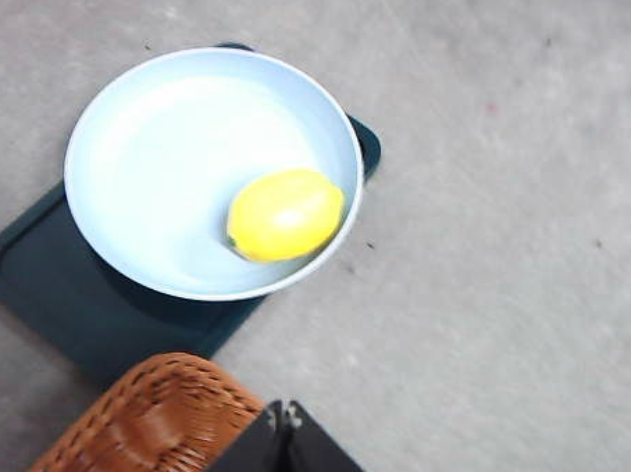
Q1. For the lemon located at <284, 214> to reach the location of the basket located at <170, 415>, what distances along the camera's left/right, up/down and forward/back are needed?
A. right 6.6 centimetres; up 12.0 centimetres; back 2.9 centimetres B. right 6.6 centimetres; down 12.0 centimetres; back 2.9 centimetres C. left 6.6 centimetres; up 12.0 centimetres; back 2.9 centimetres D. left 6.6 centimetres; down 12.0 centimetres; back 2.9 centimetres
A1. D

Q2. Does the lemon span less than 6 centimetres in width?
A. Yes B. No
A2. B

